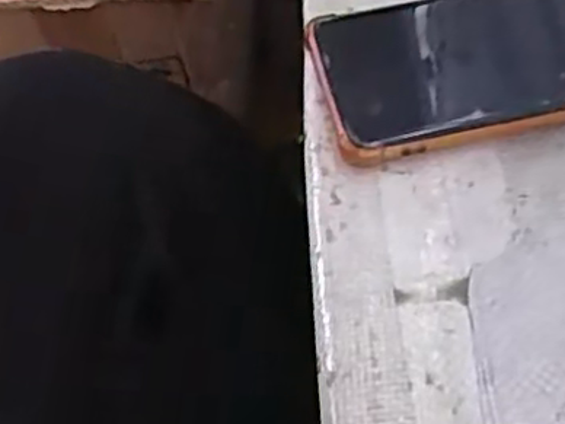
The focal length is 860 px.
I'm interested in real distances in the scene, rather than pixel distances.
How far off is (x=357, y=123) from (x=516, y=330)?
0.096 m

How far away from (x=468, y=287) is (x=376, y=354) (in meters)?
0.040

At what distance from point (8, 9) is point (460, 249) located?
1.202 feet

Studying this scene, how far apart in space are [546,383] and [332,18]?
0.569 feet

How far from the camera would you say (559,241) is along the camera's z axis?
296 mm

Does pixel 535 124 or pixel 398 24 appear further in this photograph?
pixel 398 24

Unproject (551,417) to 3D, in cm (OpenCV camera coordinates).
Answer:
(8.2, 6.3, 25.7)

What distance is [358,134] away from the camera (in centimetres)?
31.6

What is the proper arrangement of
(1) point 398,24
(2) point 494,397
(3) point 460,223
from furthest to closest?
(1) point 398,24 > (3) point 460,223 > (2) point 494,397

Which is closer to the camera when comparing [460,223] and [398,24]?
[460,223]

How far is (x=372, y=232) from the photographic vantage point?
0.985ft

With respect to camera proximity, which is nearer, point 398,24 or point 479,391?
point 479,391

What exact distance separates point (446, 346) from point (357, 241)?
0.051 m

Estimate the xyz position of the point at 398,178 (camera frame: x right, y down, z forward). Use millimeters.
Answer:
(42, -12, 312)

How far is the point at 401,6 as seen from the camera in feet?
1.165

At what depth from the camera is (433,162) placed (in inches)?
12.31

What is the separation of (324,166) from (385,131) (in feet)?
0.086

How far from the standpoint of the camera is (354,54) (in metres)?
0.341

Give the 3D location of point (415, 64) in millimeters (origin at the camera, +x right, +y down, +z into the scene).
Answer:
(51, -57, 329)

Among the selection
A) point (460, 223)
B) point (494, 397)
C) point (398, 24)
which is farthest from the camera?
point (398, 24)

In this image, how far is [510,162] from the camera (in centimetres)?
31.5

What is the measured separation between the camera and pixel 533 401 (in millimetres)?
260

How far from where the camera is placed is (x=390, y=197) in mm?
308
